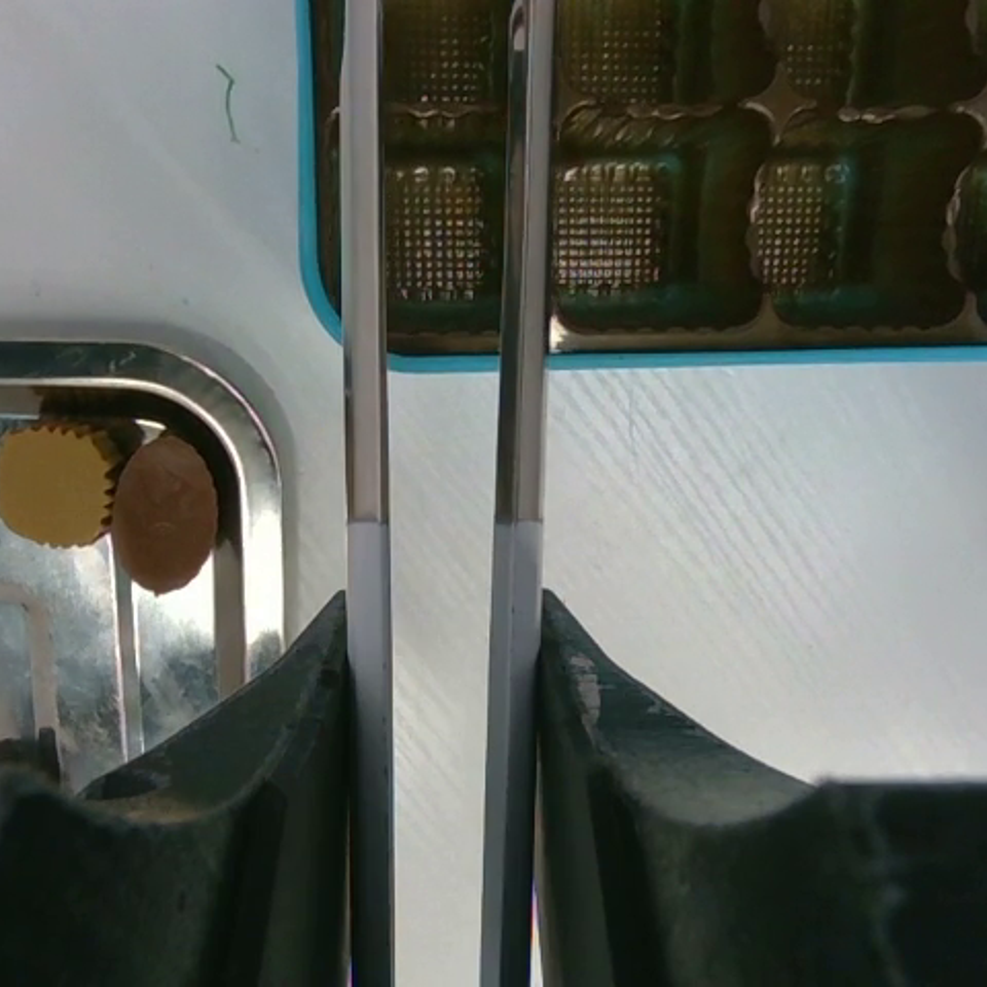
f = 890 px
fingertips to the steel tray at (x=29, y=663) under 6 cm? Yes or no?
no
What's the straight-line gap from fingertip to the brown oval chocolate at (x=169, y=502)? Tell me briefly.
The distance from the fingertips to the brown oval chocolate at (x=169, y=502) is 9.1 cm.
